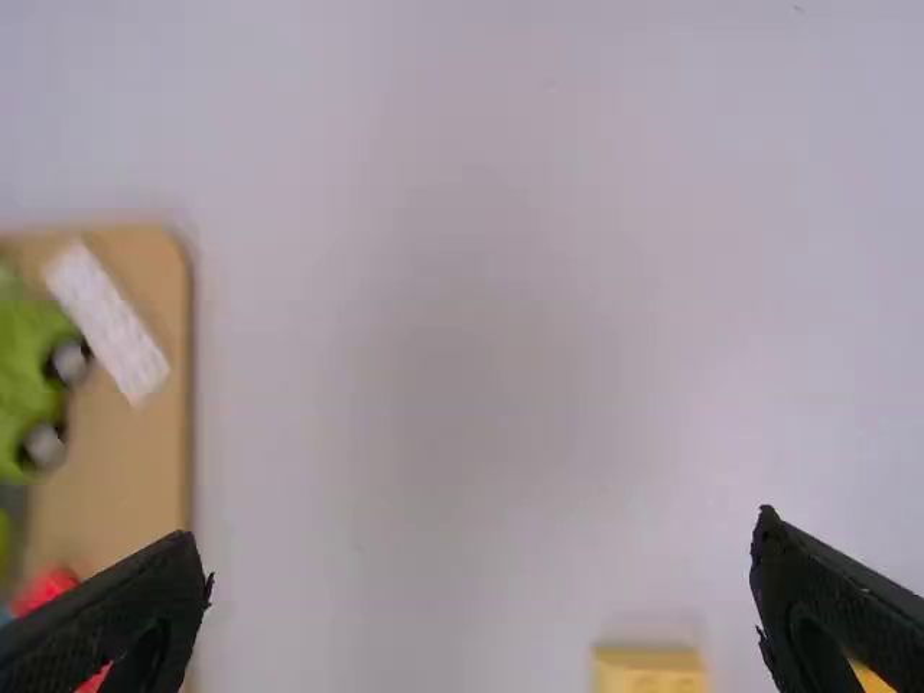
The alignment correction needed for the yellow plastic block seen at (624, 670) in the gripper's own frame is 65 millimeters to the right and 161 millimeters down.
To be level with the yellow plastic block seen at (624, 670), the gripper must still advance 89 millimeters.
